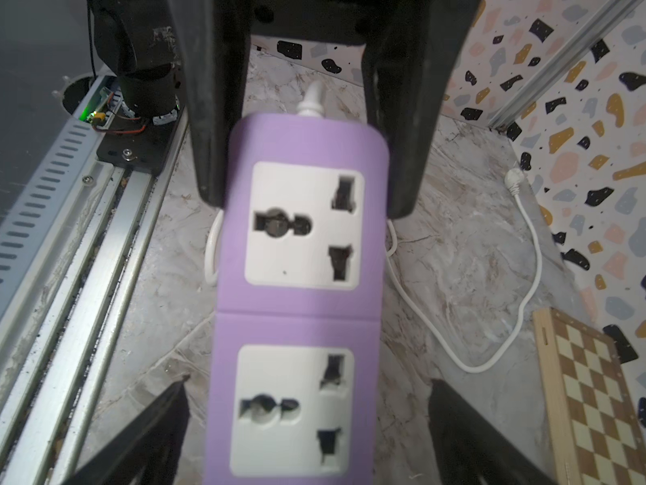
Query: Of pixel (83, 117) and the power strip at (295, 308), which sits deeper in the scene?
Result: Pixel (83, 117).
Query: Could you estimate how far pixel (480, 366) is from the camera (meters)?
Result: 0.374 m.
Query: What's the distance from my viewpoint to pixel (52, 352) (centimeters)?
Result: 22.7 cm.
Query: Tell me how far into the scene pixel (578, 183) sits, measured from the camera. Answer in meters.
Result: 0.585 m.
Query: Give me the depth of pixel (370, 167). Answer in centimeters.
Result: 8.2 cm.
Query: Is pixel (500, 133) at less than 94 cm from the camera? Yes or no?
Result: Yes.
